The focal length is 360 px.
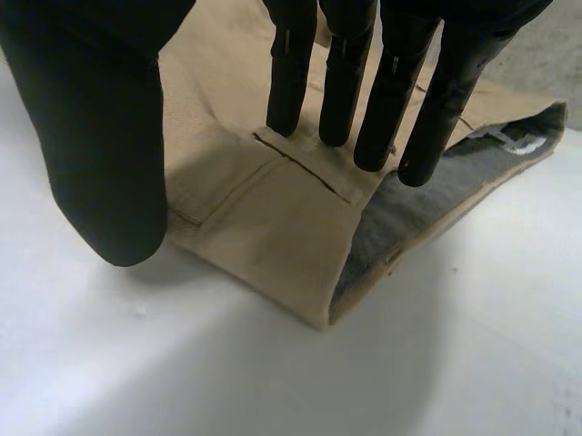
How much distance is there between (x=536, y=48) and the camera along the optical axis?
508mm

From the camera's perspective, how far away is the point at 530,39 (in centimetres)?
50.9

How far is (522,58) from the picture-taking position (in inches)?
20.52

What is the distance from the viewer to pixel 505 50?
53.0cm
